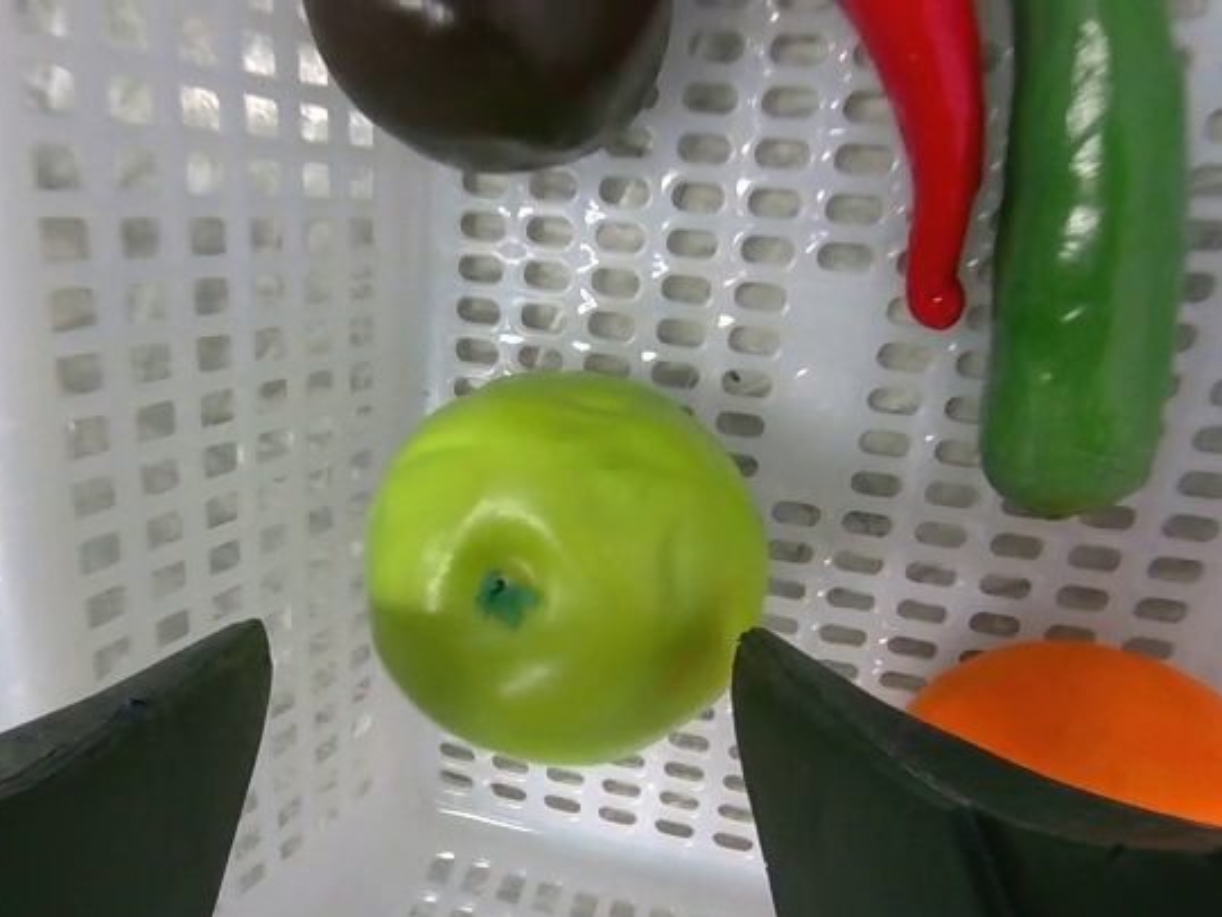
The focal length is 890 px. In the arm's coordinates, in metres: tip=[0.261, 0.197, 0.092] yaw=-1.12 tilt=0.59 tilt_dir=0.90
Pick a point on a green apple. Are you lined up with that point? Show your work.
Green apple: at (570, 559)
Going straight down, the gripper lands at: (500, 638)
Error right in the picture ~ 0.012 m
Error up in the picture ~ 0.015 m
Picture right, in the arm's axes = (cos(yaw), sin(yaw)) = (cos(-1.12), sin(-1.12)) = (0.436, -0.900)
Picture up, in the arm's axes = (-sin(yaw), cos(yaw)) = (0.900, 0.436)
Move = error right * picture right + error up * picture up = 0.012 * (0.436, -0.900) + 0.015 * (0.900, 0.436) = (0.019, -0.004) m
Target = tip + move = (0.261, 0.197) + (0.019, -0.004) = (0.280, 0.193) m
Distance to move = sqrt(0.019**2 + (-0.004)**2) = 0.019 m
Lined up (within 0.02 m)? 0.019 < 0.02, so yes
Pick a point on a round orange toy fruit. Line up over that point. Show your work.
Round orange toy fruit: at (1103, 721)
Going straight down, the gripper lands at: (500, 638)
Error right in the picture ~ 0.103 m
Error up in the picture ~ -0.017 m
Picture right, in the arm's axes = (cos(yaw), sin(yaw)) = (cos(-1.12), sin(-1.12)) = (0.436, -0.900)
Picture up, in the arm's axes = (-sin(yaw), cos(yaw)) = (0.900, 0.436)
Move = error right * picture right + error up * picture up = 0.103 * (0.436, -0.900) + (-0.017) * (0.900, 0.436) = (0.030, -0.100) m
Target = tip + move = (0.261, 0.197) + (0.030, -0.100) = (0.291, 0.097) m
Distance to move = sqrt(0.030**2 + (-0.100)**2) = 0.104 m
Lined up before the move (within 0.02 m)? 0.104 >= 0.02, so no
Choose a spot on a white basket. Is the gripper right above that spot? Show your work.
White basket: at (195, 294)
Going straight down, the gripper lands at: (500, 638)
Error right in the picture ~ -0.059 m
Error up in the picture ~ 0.055 m
Picture right, in the arm's axes = (cos(yaw), sin(yaw)) = (cos(-1.12), sin(-1.12)) = (0.436, -0.900)
Picture up, in the arm's axes = (-sin(yaw), cos(yaw)) = (0.900, 0.436)
Move = error right * picture right + error up * picture up = -0.059 * (0.436, -0.900) + 0.055 * (0.900, 0.436) = (0.024, 0.077) m
Target = tip + move = (0.261, 0.197) + (0.024, 0.077) = (0.285, 0.274) m
Distance to move = sqrt(0.024**2 + 0.077**2) = 0.081 m
Lined up (within 0.02 m)? 0.081 >= 0.02, so no
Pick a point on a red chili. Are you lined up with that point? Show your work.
Red chili: at (922, 44)
Going straight down, the gripper lands at: (500, 638)
Error right in the picture ~ 0.060 m
Error up in the picture ~ 0.096 m
Picture right, in the arm's axes = (cos(yaw), sin(yaw)) = (cos(-1.12), sin(-1.12)) = (0.436, -0.900)
Picture up, in the arm's axes = (-sin(yaw), cos(yaw)) = (0.900, 0.436)
Move = error right * picture right + error up * picture up = 0.060 * (0.436, -0.900) + 0.096 * (0.900, 0.436) = (0.113, -0.012) m
Target = tip + move = (0.261, 0.197) + (0.113, -0.012) = (0.374, 0.185) m
Distance to move = sqrt(0.113**2 + (-0.012)**2) = 0.114 m
Lined up (within 0.02 m)? 0.114 >= 0.02, so no
